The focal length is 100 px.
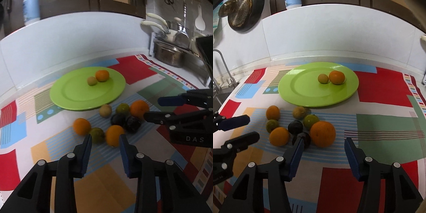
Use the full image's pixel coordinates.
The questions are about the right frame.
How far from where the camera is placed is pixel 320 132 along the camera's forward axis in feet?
0.45

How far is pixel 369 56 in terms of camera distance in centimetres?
30.6

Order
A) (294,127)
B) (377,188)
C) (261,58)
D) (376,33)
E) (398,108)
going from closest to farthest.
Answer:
1. (377,188)
2. (294,127)
3. (398,108)
4. (376,33)
5. (261,58)

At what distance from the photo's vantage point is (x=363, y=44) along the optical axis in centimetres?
28.1

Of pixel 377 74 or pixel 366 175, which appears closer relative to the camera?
pixel 366 175

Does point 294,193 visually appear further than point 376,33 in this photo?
No

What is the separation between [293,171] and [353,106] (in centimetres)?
18.0

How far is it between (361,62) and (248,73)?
1.735 ft

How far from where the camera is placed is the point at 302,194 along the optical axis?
0.10 metres

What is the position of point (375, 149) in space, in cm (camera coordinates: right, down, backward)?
(9.5, 7.1, -14.2)

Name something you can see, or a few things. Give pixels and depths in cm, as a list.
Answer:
- green plate (303, 91): 25.2 cm
- small yellowish fruit (322, 78): 25.6 cm
- colourful patchwork mat (379, 91): 24.1 cm
- largest (322, 136): 13.6 cm
- tan fruit (299, 112): 18.6 cm

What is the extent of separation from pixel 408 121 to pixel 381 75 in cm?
19.3

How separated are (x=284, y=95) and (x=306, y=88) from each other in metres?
0.06

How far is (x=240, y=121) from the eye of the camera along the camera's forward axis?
120 millimetres

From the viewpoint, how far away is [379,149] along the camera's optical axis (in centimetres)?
14.0

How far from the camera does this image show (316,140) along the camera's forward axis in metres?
0.14

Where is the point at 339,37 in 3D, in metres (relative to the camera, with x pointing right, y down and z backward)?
(0.066, -0.236, -0.283)

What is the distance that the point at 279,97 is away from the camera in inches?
9.97
